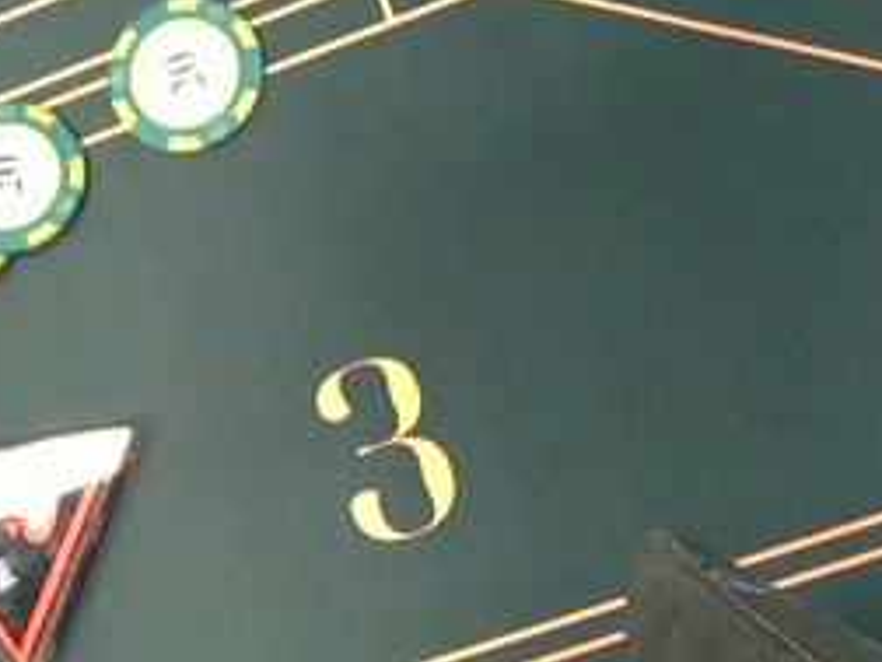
The width of the green chip located at (187, 71) is 4.0 centimeters.
